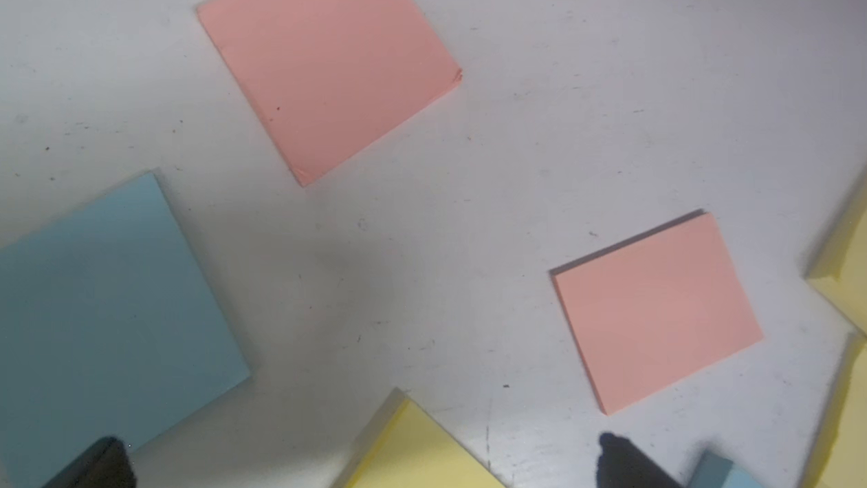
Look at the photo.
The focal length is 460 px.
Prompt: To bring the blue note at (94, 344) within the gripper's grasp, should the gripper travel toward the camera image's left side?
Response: yes

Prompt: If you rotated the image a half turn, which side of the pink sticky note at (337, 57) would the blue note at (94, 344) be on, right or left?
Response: right

